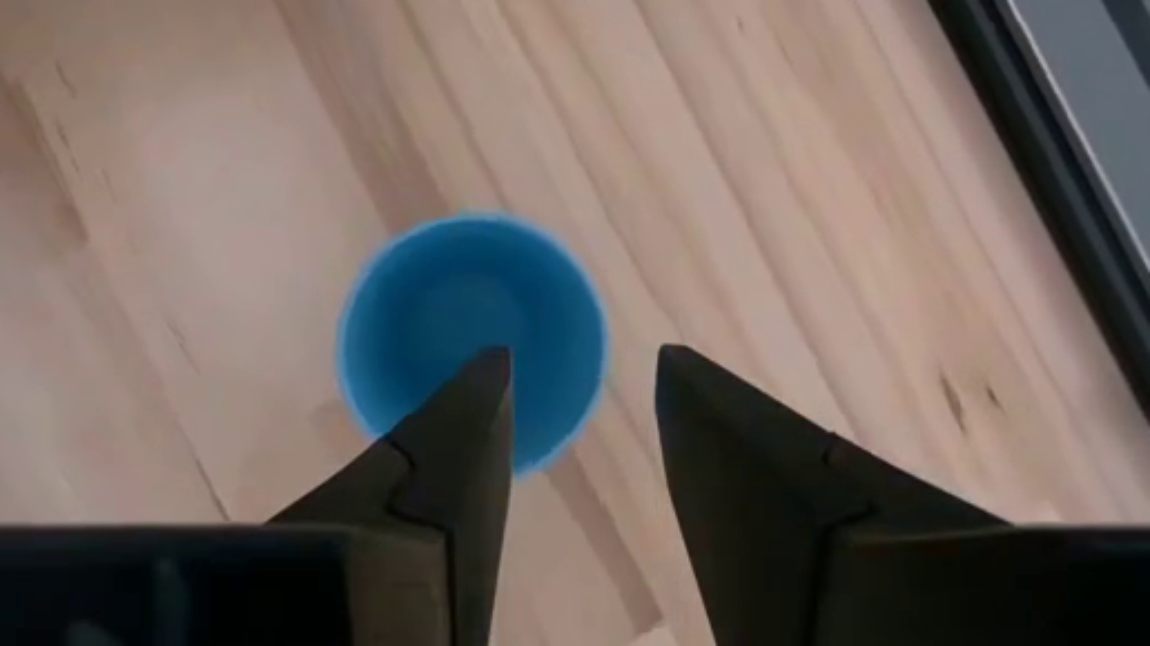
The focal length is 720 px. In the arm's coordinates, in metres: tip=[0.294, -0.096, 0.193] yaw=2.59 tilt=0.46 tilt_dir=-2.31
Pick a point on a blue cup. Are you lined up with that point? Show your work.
Blue cup: at (475, 286)
Where the gripper would land: (508, 333)
Error right in the picture ≈ -0.015 m
Error up in the picture ≈ 0.020 m
Picture right, in the arm's axes = (cos(yaw), sin(yaw)) = (cos(2.59), sin(2.59)) = (-0.852, 0.524)
Picture up, in the arm's axes = (-sin(yaw), cos(yaw)) = (-0.524, -0.852)
Move = error right * picture right + error up * picture up = -0.015 * (-0.852, 0.524) + 0.020 * (-0.524, -0.852) = (0.002, -0.025) m
Goal = tip + move = (0.294, -0.096) + (0.002, -0.025) = (0.296, -0.121) m
Length of the move = sqrt(0.002^2 + (-0.025)^2) = 0.025 m
Lined up (within 0.02 m)? 0.025 >= 0.02, so no
